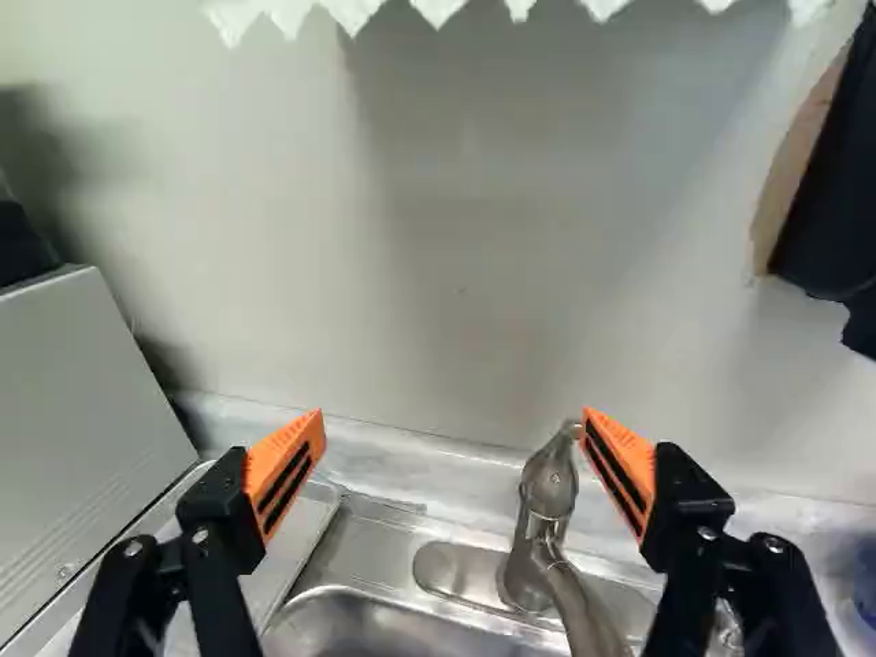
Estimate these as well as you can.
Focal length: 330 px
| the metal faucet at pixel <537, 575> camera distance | 25.1 centimetres |
